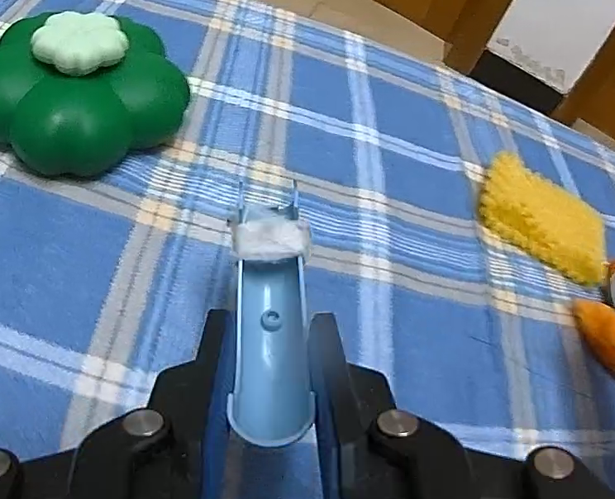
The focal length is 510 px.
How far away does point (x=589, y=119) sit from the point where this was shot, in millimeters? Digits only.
1831

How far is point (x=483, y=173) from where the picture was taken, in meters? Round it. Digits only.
0.27

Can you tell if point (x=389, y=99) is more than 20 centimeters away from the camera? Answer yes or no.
yes

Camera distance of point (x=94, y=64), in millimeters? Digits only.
167

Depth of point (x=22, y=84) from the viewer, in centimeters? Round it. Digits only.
16

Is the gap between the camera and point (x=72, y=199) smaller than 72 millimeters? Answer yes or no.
no

